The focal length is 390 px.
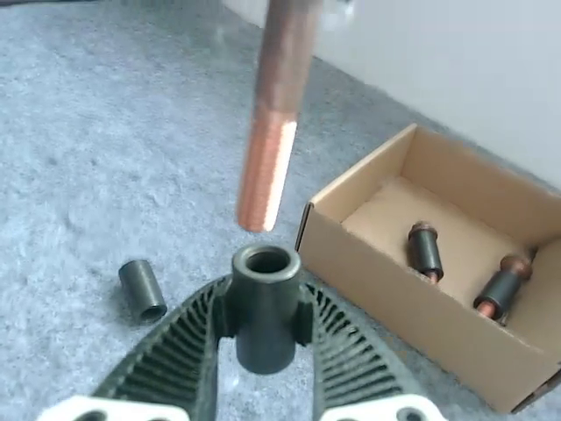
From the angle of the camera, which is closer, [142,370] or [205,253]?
[142,370]

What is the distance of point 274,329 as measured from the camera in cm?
10.8

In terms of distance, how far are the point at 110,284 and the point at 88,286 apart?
0.011 meters

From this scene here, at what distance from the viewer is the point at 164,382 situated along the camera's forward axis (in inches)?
3.21

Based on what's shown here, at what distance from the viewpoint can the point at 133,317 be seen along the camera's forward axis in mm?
215

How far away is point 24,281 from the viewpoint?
0.724 ft

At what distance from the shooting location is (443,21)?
0.413 m

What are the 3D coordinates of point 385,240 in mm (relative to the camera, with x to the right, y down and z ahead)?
(70, 22, 292)

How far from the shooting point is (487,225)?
316 millimetres

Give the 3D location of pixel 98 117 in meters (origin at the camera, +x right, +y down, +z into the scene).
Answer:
(-0.170, -0.082, 0.351)

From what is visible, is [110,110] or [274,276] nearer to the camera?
[274,276]

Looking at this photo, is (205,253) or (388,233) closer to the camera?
(205,253)

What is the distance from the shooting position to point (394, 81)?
0.477m

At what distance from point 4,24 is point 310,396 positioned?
53.2 cm

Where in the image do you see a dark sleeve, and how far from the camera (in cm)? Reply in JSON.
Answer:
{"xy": [265, 299], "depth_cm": 10.2}

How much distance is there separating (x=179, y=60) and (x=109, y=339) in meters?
0.358

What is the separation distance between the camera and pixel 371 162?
28.6 centimetres

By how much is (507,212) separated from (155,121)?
306 mm
